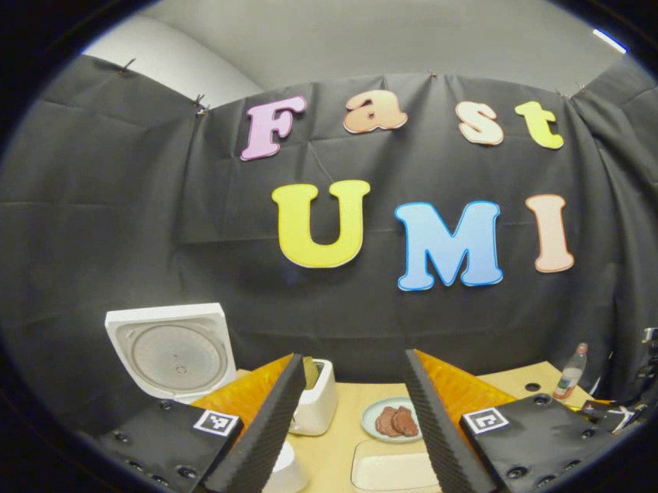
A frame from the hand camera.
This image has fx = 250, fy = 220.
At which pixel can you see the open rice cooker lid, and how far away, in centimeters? x=173, y=351, 39 centimetres
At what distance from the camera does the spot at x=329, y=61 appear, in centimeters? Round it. 179 centimetres.
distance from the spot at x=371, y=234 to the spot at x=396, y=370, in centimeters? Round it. 57 centimetres.
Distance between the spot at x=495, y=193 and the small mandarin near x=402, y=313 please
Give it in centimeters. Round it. I can't see the small mandarin here.
